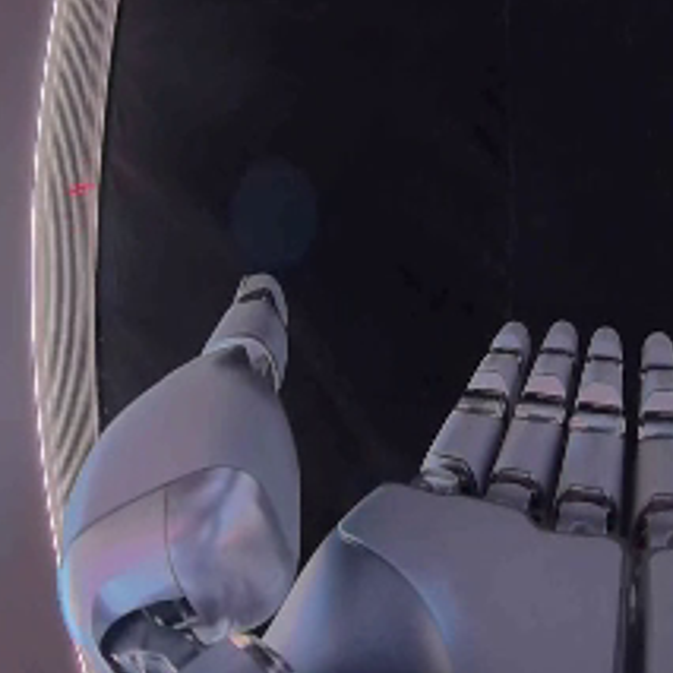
Q1. Does the surface at 396,317 fall at a range of less than 2000 mm from the camera? Write 1 for yes and 0 for no.
A1. 1

Q2. what's the real distance the surface at 636,219 to the surface at 301,150
A2. Straight line: 606 mm.

Q3. Estimate how far the surface at 456,36 lies from the surface at 396,317 in the physical scene.
A3. Somewhere around 398 mm.

Q4. Compute the depth of the surface at 301,150 in camera coordinates.
A4. Maybe 797 mm.

Q5. Is the surface at 456,36 more in the foreground than the surface at 636,219? Write 1 for yes and 0 for no.
A5. 0

Q6. Could you estimate how far the surface at 181,42 is from the camera?
A6. Somewhere near 976 mm.

Q7. Let me check the distance from the surface at 415,304 to the surface at 406,191.
A7. Best guess: 156 mm.

